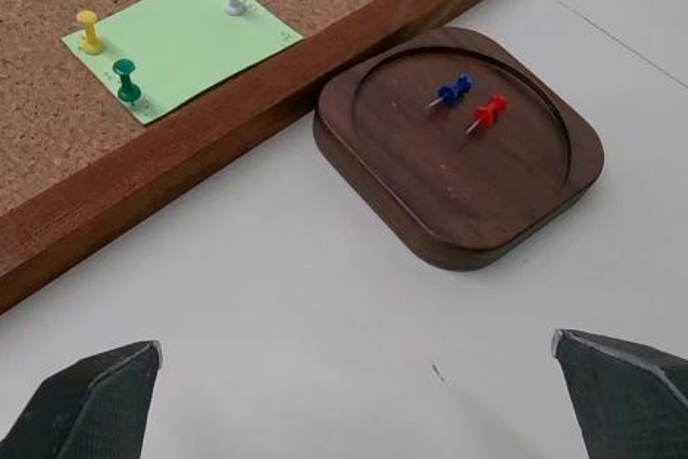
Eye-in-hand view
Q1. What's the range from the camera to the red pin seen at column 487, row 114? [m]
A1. 0.211 m.

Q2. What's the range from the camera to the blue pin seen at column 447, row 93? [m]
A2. 0.212 m.

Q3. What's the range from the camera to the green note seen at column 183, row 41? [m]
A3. 0.211 m.

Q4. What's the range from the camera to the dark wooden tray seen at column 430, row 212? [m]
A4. 0.191 m.

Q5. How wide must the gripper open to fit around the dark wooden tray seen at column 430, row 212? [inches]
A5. Roughly 3.5 in.

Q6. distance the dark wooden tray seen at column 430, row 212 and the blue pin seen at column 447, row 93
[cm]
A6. Just about 5.3 cm.

